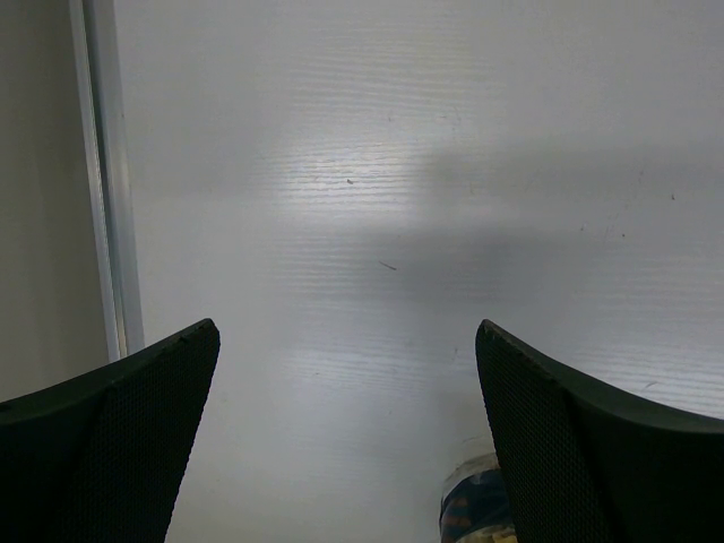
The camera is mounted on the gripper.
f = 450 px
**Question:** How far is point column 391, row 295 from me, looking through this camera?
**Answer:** 0.282 m

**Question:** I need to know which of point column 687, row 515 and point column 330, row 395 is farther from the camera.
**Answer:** Point column 330, row 395

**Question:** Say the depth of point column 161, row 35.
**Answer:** 0.272 m

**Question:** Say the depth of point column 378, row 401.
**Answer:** 0.298 m

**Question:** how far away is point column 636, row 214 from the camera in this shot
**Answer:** 0.250 m

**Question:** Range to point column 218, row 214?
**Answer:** 0.289 m

